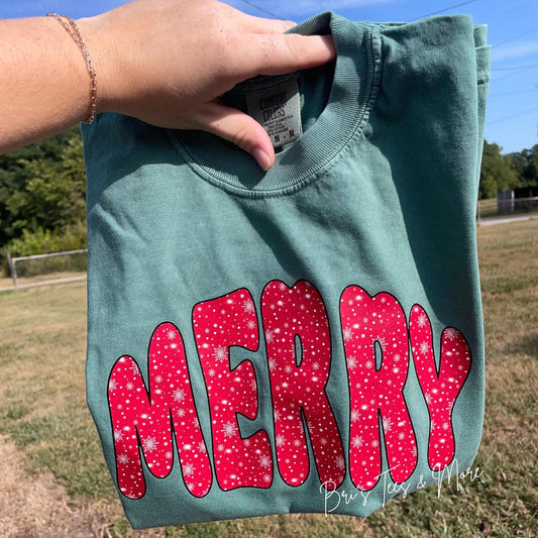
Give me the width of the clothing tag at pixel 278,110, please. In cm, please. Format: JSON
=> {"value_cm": 3.6}
